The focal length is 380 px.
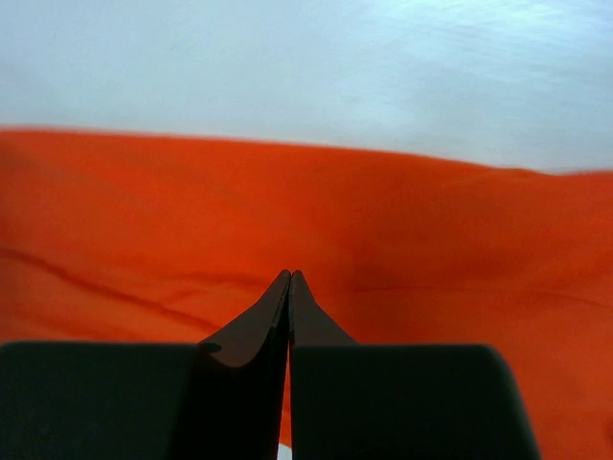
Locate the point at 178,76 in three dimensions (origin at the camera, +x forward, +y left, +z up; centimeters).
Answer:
(22.1, 7.6, 9.5)

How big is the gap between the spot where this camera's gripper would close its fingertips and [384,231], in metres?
0.080

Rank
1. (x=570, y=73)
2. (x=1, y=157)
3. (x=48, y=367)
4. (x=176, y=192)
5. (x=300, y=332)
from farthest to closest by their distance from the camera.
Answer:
(x=1, y=157) → (x=176, y=192) → (x=570, y=73) → (x=300, y=332) → (x=48, y=367)

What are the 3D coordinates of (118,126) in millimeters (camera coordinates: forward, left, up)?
(247, 125, 72)

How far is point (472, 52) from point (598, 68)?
0.165 feet

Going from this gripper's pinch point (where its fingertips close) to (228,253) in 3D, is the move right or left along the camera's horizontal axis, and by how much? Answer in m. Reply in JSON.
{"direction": "left", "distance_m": 0.045}

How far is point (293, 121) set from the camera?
0.207 metres

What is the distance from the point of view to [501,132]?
0.175 meters

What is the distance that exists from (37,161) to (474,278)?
306mm

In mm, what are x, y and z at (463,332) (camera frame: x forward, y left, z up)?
(213, -89, -55)

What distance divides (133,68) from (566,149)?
0.242 metres

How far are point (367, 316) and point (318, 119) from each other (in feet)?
0.400

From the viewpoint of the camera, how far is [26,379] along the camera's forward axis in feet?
0.102

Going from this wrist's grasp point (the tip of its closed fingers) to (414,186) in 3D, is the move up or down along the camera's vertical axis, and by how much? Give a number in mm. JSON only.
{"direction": "up", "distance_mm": 42}

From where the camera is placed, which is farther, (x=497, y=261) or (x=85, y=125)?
(x=85, y=125)

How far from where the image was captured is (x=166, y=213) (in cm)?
25.1

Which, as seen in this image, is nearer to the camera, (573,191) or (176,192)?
(573,191)

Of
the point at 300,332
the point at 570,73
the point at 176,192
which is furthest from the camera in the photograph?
the point at 176,192

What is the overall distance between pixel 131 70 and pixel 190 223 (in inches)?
3.98

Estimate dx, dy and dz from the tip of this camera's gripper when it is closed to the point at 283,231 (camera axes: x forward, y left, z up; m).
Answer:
(0.081, 0.008, 0.019)

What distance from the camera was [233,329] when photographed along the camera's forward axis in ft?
0.286

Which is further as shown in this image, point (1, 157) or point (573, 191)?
point (1, 157)

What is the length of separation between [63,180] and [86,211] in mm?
27

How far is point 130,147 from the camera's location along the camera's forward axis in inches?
9.68

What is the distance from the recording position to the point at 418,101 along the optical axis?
0.183 metres

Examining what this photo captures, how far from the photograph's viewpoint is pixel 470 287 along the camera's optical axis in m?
0.207

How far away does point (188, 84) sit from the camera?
0.221 metres
